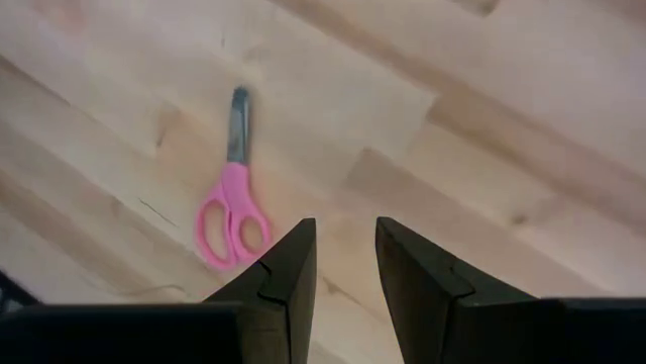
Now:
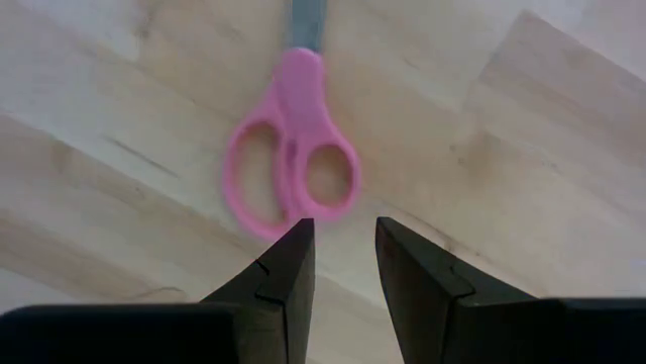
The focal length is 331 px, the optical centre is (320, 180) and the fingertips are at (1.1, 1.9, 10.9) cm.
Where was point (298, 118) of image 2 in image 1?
[233, 200]
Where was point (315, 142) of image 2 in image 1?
[243, 214]
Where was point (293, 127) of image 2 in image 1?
[230, 205]
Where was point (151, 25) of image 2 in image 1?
[163, 140]
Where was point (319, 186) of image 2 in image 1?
[251, 241]
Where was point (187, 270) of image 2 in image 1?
[178, 283]
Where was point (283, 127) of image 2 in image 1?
[226, 204]
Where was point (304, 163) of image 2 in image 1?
[237, 225]
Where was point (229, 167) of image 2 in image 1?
[200, 224]
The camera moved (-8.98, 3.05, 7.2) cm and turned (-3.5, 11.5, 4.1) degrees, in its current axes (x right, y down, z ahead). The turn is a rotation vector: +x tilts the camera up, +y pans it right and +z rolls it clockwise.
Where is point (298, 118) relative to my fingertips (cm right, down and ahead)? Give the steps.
Match in image 1: (233, 200)
Lens distortion: small
With the camera's turn undone = (233, 200) rotated by (3.5, -11.5, -4.1) degrees = (158, 190)
Disparity in x = 158 - 298 = -140 px
Pixels from centre = 158 - 320 = -162 px
Depth = (focal length * move right - pixels from centre * move ahead) / disparity = (331 * (-8.98) - (-162) * 7.2) / (-140) = (-2972.38 - (-1166.4)) / (-140) = -1805.98 / (-140) = 12.9 cm
Right of the camera = (x - centre x) * depth / focal length = (298 - 320) * 12.9 / 331 = -0.9 cm
Down from the camera = (y - centre y) * depth / focal length = (118 - 180) * 12.9 / 331 = -2.4 cm
Offset = (right, down, depth) - fingertips = (-0.9, -2.4, 12.9) - (1.1, 1.9, 10.9) = (-2.0, -4.3, 2.0) cm
Between the fingers? no
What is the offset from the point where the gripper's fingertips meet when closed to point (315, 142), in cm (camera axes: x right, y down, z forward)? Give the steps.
Match in image 1: (243, 214)
Lens distortion: small
With the camera's turn undone = (243, 214) rotated by (3.5, -11.5, -4.1) degrees = (171, 204)
Disparity in x = 171 - 315 = -144 px
Pixels from centre = 171 - 320 = -149 px
Depth = (focal length * move right - pixels from centre * move ahead) / disparity = (331 * (-8.98) - (-149) * 7.2) / (-144) = (-2972.38 - (-1072.8)) / (-144) = -1899.58 / (-144) = 13.2 cm
Right of the camera = (x - centre x) * depth / focal length = (315 - 320) * 13.2 / 331 = -0.2 cm
Down from the camera = (y - centre y) * depth / focal length = (142 - 180) * 13.2 / 331 = -1.5 cm
Offset = (right, down, depth) - fingertips = (-0.2, -1.5, 13.2) - (1.1, 1.9, 10.9) = (-1.3, -3.4, 2.3) cm
Between the fingers? no
